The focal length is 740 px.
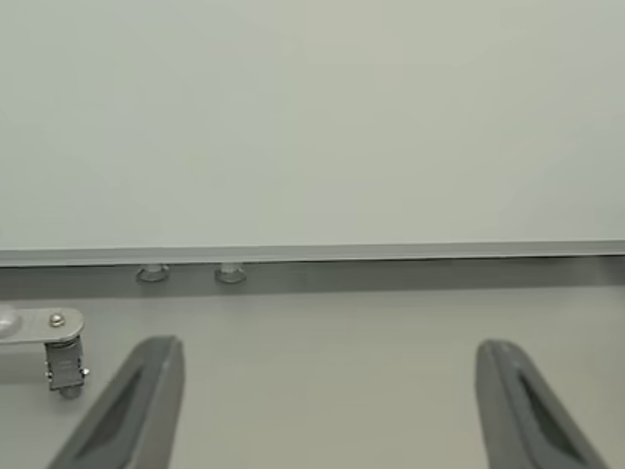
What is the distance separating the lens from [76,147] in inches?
31.44

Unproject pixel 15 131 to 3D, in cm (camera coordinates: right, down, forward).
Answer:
(-30.5, -10.4, 78.4)

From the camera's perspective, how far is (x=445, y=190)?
872 millimetres

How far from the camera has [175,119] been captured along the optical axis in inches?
31.39

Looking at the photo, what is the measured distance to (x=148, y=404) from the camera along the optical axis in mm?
99

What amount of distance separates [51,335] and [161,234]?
0.179 m

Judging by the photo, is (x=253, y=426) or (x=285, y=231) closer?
(x=253, y=426)

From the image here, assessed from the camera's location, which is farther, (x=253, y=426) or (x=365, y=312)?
(x=365, y=312)

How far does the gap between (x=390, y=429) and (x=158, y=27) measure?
460mm

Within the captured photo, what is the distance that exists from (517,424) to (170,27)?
2.339 ft

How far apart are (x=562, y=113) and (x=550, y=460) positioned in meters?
0.807

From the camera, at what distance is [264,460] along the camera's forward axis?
0.709 meters

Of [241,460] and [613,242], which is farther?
[613,242]

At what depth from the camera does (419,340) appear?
88.2cm

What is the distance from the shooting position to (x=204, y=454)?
28.07 inches

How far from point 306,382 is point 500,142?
0.343m

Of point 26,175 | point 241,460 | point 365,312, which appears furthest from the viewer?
point 365,312

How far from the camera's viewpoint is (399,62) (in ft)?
2.600

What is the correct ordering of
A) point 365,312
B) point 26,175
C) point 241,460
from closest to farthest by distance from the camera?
point 241,460 → point 26,175 → point 365,312

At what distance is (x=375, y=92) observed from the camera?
2.643 feet

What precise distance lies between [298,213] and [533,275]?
0.354m

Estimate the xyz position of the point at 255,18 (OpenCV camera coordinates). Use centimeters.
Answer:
(-5.4, -20.4, 75.7)

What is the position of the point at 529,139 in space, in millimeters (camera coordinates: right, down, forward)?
(242, -103, 851)
